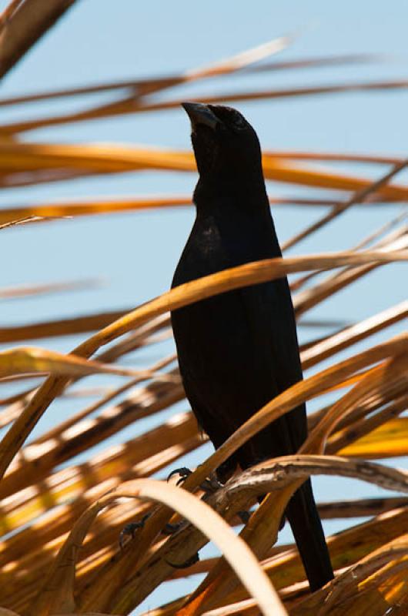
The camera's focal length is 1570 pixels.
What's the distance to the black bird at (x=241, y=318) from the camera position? 73.3 centimeters
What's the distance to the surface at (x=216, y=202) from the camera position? 77.1 centimeters
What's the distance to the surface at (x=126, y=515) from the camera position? 59.1 centimeters
